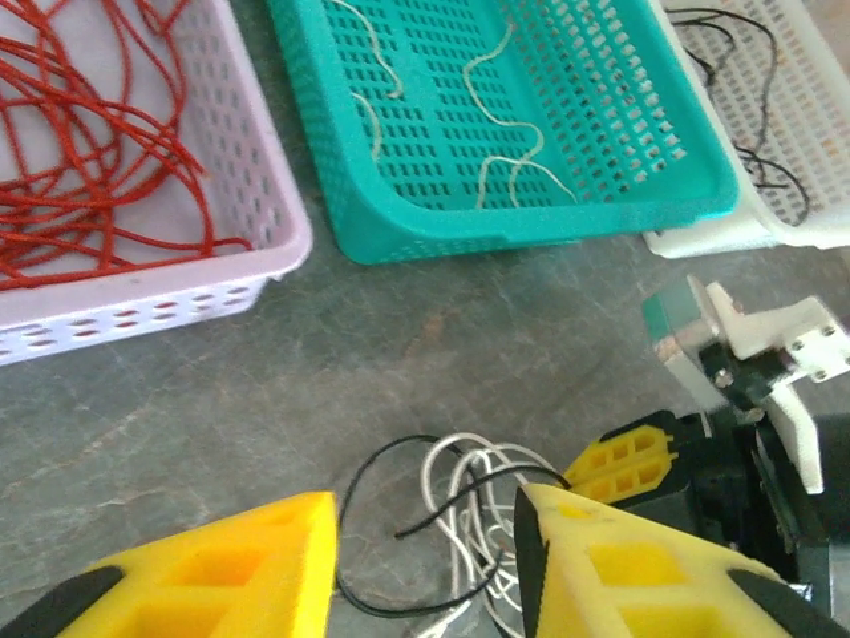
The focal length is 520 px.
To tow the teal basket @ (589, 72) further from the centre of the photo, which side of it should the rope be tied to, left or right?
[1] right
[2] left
[1] right
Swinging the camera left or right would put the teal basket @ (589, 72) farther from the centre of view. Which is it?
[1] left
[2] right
[1] left
